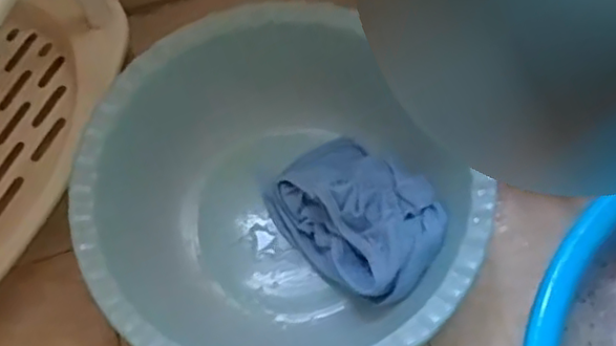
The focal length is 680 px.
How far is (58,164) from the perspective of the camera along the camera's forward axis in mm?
703

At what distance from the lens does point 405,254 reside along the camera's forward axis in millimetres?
624

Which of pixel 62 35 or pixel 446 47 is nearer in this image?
pixel 62 35

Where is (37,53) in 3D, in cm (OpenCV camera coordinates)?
(-28.9, -12.7, 75.2)

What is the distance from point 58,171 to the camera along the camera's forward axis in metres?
0.701

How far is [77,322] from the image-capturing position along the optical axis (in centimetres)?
72.5

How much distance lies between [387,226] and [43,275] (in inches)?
14.79

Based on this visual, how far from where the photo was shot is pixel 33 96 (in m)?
0.728

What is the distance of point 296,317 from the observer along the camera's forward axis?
0.694 metres

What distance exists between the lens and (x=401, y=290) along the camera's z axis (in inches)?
25.21

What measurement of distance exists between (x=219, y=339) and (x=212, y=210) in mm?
134

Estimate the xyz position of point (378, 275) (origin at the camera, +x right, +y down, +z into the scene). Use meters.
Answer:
(0.065, 0.095, 0.628)

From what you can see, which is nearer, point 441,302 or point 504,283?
point 441,302

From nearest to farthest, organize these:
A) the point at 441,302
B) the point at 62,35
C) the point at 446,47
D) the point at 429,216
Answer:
the point at 441,302 → the point at 429,216 → the point at 62,35 → the point at 446,47

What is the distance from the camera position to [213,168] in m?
0.720

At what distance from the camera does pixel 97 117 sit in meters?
0.662

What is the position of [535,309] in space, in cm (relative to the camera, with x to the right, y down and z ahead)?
(18.1, 10.9, 53.4)

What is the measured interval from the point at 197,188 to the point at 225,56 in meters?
0.138

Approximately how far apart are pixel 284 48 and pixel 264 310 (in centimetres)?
27.2

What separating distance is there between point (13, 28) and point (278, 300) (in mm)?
407

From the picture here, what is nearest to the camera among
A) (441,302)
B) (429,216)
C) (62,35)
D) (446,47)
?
(441,302)

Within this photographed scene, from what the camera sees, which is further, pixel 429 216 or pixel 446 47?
pixel 446 47

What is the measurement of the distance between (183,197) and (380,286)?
0.222m
